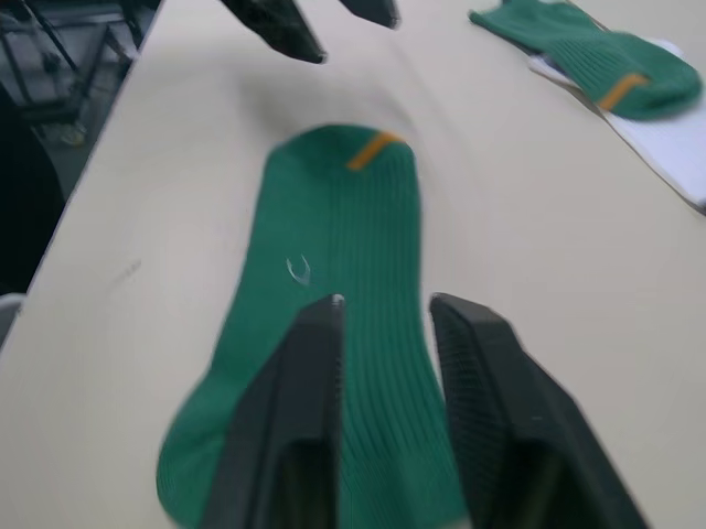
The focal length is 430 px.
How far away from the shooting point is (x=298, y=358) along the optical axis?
70mm

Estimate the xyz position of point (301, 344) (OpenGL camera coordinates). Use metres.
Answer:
(-0.008, -0.013, -0.073)

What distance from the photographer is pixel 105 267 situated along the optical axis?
19.3 centimetres

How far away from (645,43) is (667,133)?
84mm

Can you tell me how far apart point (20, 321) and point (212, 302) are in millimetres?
78

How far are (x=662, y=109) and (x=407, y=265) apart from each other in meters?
0.216

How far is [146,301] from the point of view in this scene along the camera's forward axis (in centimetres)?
18.0

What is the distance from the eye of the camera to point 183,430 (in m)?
0.141

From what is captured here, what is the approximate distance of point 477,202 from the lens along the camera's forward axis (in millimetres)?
220

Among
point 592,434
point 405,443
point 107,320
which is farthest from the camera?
point 107,320

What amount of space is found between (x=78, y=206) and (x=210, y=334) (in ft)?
0.379

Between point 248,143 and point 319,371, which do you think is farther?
point 248,143

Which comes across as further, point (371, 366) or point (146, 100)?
point (146, 100)

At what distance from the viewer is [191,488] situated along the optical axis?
0.424 ft

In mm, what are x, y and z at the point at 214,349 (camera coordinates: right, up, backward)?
(-52, -32, -163)

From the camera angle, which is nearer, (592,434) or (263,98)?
(592,434)

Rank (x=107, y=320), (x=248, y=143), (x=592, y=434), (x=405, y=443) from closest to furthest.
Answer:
(x=592, y=434) < (x=405, y=443) < (x=107, y=320) < (x=248, y=143)

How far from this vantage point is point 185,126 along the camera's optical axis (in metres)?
0.268

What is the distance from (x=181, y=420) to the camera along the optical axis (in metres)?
0.143

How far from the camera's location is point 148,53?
341 mm

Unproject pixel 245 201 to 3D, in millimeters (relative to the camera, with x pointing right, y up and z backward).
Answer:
(-55, 33, -222)

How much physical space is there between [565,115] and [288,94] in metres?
0.184
